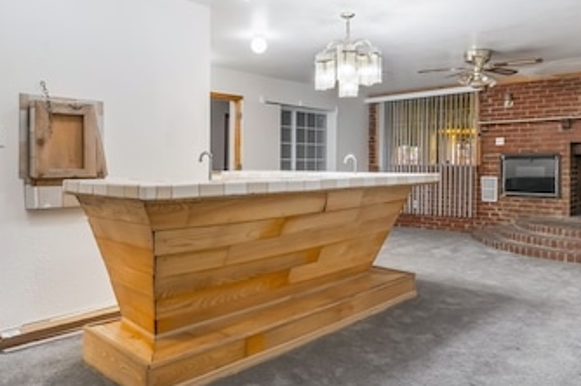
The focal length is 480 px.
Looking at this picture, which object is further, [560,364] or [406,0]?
[406,0]

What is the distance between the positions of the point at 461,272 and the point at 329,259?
226 centimetres

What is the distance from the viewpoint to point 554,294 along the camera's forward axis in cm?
402

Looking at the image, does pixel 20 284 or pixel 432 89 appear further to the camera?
pixel 432 89

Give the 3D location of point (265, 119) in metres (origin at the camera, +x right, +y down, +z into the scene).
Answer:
(-0.38, -1.04, 6.66)

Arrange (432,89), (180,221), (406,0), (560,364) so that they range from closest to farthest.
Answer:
(180,221) < (560,364) < (406,0) < (432,89)

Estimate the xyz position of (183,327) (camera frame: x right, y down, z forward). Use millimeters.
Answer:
(-541, 670, 2329)

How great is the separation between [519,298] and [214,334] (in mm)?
2636

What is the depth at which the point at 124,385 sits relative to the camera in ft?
6.91

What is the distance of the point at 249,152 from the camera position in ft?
21.2

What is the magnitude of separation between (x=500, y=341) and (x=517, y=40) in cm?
330

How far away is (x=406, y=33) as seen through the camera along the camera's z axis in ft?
15.3

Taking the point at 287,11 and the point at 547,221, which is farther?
the point at 547,221

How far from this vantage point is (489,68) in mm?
5197

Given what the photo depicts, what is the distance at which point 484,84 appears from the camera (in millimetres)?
5245

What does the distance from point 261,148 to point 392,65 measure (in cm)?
200

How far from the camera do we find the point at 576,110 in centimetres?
667

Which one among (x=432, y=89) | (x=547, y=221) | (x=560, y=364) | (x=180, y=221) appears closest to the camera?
(x=180, y=221)

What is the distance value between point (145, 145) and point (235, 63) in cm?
285

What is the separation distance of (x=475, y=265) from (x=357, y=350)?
9.61ft

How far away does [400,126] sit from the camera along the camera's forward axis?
831 centimetres

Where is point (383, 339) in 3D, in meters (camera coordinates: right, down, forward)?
(0.52, 0.85, 2.83)

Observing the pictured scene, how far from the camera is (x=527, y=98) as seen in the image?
7.06 meters
